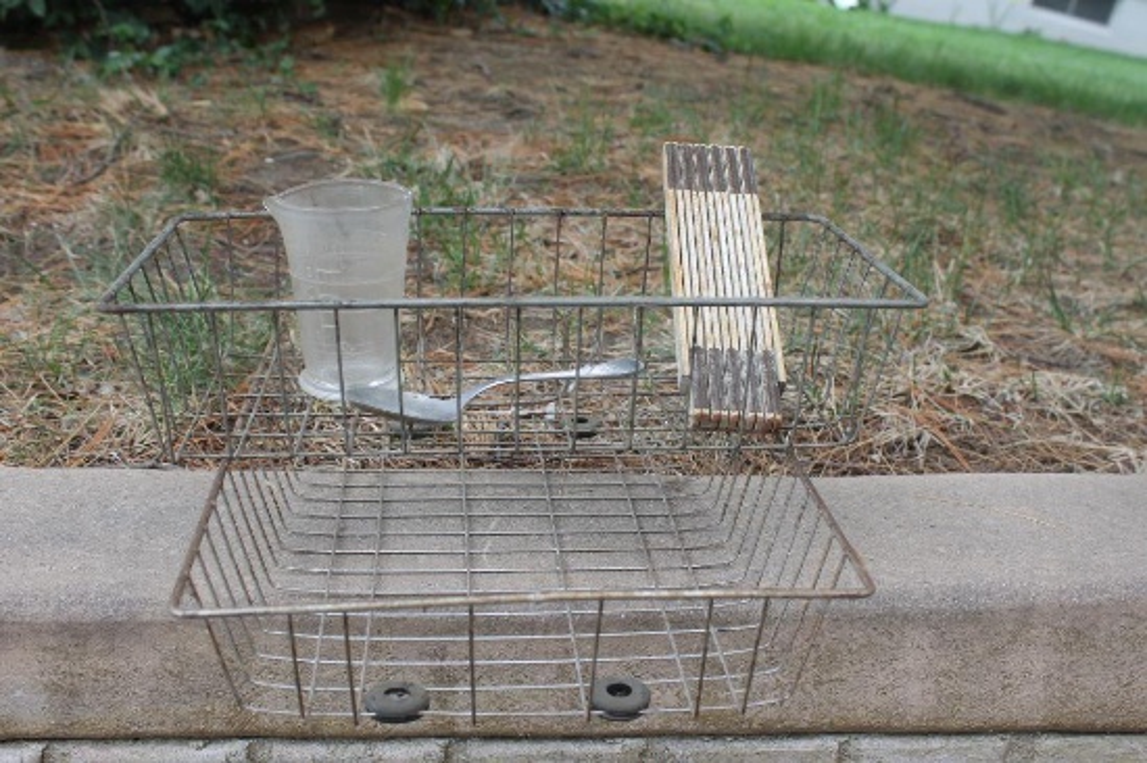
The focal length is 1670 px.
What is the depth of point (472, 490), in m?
1.073
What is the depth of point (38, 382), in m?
1.202
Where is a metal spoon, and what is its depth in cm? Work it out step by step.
Position in the image: (461, 401)
Opposite edges: (347, 401), (641, 365)
Apparent size = sqrt((641 - 347)^2 + (401 - 365)^2) = 296 px
Actual size ≈ 17.0 cm
Depth = focal length * actual size / apparent size = 1670 * 17.0 / 296 = 95.9 cm
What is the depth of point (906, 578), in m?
0.998
